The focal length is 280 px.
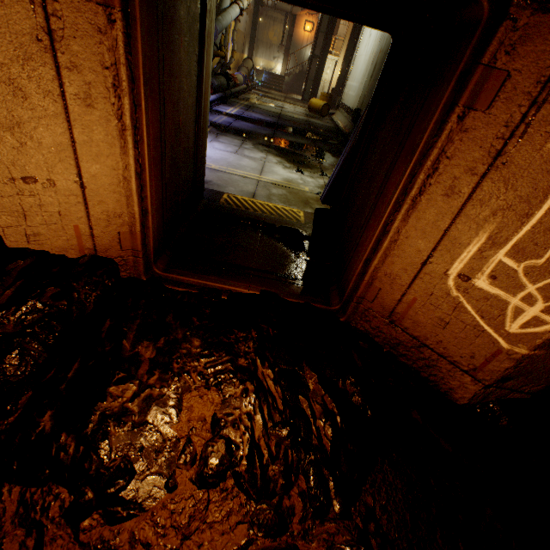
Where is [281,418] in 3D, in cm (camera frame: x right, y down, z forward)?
(4, 92, 176)

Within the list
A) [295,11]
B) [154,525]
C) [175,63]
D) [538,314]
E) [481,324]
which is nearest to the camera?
[154,525]

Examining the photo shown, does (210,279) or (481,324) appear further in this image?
(210,279)

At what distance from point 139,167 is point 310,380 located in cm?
202

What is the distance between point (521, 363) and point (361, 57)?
18.4 m

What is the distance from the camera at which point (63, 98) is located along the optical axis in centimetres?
158

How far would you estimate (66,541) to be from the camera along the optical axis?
1.18 metres

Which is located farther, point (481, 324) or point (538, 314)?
point (481, 324)

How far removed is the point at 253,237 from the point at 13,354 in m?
2.60

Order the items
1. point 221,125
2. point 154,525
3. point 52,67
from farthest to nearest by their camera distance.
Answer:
1. point 221,125
2. point 52,67
3. point 154,525

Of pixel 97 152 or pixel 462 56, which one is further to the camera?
pixel 97 152

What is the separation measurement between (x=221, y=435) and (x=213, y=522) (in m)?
0.38

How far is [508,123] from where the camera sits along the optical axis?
5.11 ft

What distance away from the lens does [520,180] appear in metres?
1.61

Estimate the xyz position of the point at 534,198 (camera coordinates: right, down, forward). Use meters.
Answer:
(1.51, -0.44, 1.60)

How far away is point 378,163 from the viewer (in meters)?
2.70

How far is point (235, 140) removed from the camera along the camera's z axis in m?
7.85

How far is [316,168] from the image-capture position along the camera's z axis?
7.45 metres

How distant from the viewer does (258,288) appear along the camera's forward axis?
9.20 feet

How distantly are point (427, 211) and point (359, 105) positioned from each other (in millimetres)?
13999

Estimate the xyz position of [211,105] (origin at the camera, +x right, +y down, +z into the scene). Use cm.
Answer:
(-256, -689, 1116)

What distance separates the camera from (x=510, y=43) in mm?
1449

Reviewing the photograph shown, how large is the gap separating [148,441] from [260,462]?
63 centimetres
